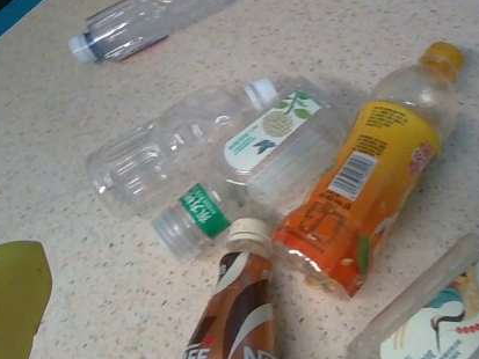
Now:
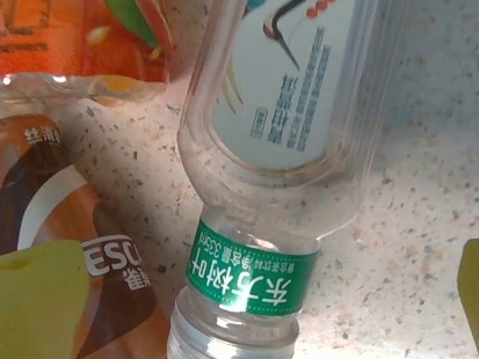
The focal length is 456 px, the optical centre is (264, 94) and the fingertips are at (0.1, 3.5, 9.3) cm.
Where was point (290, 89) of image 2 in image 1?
[429, 358]
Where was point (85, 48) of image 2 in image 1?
[338, 264]
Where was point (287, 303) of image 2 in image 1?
out of view
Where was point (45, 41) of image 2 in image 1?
[324, 250]
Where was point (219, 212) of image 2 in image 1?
out of view
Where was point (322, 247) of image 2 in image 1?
out of view
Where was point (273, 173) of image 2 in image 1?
out of view
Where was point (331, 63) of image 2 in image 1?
out of view
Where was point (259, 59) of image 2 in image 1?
[421, 333]
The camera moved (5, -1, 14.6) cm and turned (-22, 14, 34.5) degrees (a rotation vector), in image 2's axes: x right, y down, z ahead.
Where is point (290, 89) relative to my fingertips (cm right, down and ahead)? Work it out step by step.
In image 1: (429, 358)
Lens distortion: too large to triangulate
Depth ≈ 11.9 cm
Right of the camera = (x - centre x) · depth / focal length = (290 - 264) · 11.9 / 456 = 0.7 cm
Down from the camera = (y - centre y) · depth / focal length = (89 - 94) · 11.9 / 456 = -0.1 cm
From the fingertips = (right, down, depth) - fingertips = (0.7, -0.1, 11.9) - (0.1, 3.5, 9.3) = (0.6, -3.6, 2.6) cm
Between the fingers? no
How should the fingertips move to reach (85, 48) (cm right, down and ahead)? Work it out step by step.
In image 1: (338, 264)
Lens distortion: small
Without the rotation = (338, 264) rotated by (22, -14, -34.5) degrees = (258, 55)
Shift in x = 258 - 85 = 173 px
Pixels from centre = 258 - 264 = -6 px
Depth = (focal length · move right - pixels from centre · move ahead) / shift = (456 · 5 - (-6) · 14.6) / 173 = (2280 - (-87.6)) / 173 = 2367.6 / 173 = 13.7 cm
Right of the camera = (x - centre x) · depth / focal length = (85 - 264) · 13.7 / 456 = -5.4 cm
Down from the camera = (y - centre y) · depth / focal length = (48 - 94) · 13.7 / 456 = -1.4 cm
From the fingertips = (right, down, depth) - fingertips = (-5.4, -1.4, 13.7) - (0.1, 3.5, 9.3) = (-5.5, -4.9, 4.4) cm
Between the fingers? no
